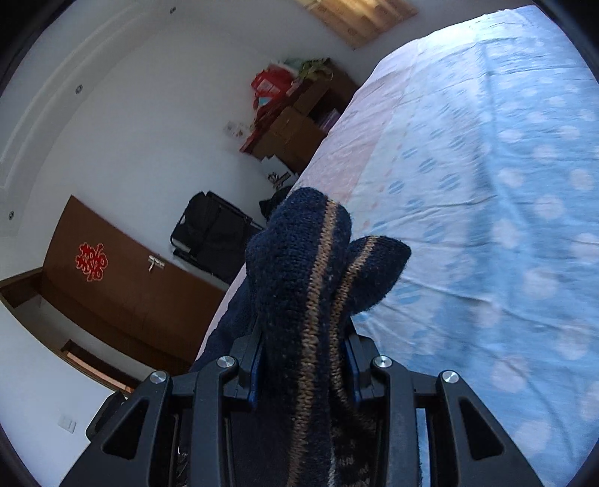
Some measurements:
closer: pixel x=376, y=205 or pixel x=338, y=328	pixel x=338, y=328
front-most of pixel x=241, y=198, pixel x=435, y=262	pixel x=435, y=262
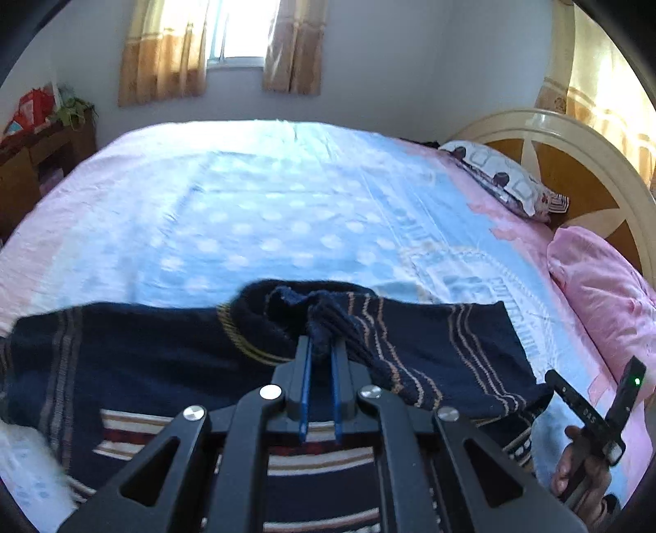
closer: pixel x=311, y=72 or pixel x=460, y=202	pixel x=460, y=202
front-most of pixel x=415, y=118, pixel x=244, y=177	pixel x=244, y=177
